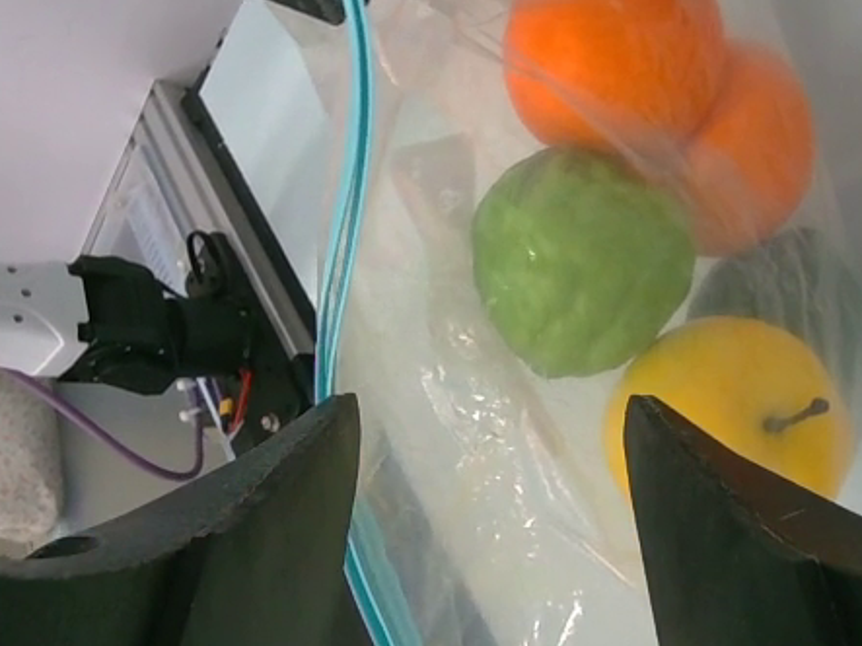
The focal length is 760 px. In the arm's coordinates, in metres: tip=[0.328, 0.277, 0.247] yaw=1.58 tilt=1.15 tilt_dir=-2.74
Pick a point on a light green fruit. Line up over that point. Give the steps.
Light green fruit: at (582, 248)
Where the gripper would land: (738, 406)
Error right in the picture ≈ -0.031 m
Error up in the picture ≈ 0.048 m
Picture right, in the arm's axes = (cos(yaw), sin(yaw)) = (cos(1.58), sin(1.58)) = (-0.009, 1.000)
Picture up, in the arm's axes = (-sin(yaw), cos(yaw)) = (-1.000, -0.009)
Move = error right × picture right + error up × picture up = -0.031 × (-0.009, 1.000) + 0.048 × (-1.000, -0.009) = (-0.048, -0.031) m
Goal = tip + move = (0.328, 0.277) + (-0.048, -0.031) = (0.280, 0.246) m
Distance to move = √((-0.048)² + (-0.031)²) = 0.057 m
Lined up before moving (within 0.02 m)? 0.057 ≥ 0.02, so no
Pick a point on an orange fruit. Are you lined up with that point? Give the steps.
Orange fruit: at (611, 43)
Where the gripper would land: (738, 406)
Error right in the picture ≈ -0.016 m
Error up in the picture ≈ 0.109 m
Picture right, in the arm's axes = (cos(yaw), sin(yaw)) = (cos(1.58), sin(1.58)) = (-0.009, 1.000)
Picture up, in the arm's axes = (-sin(yaw), cos(yaw)) = (-1.000, -0.009)
Move = error right × picture right + error up × picture up = -0.016 × (-0.009, 1.000) + 0.109 × (-1.000, -0.009) = (-0.109, -0.017) m
Goal = tip + move = (0.328, 0.277) + (-0.109, -0.017) = (0.219, 0.260) m
Distance to move = √((-0.109)² + (-0.017)²) = 0.110 m
Lined up (within 0.02 m)? 0.110 ≥ 0.02, so no
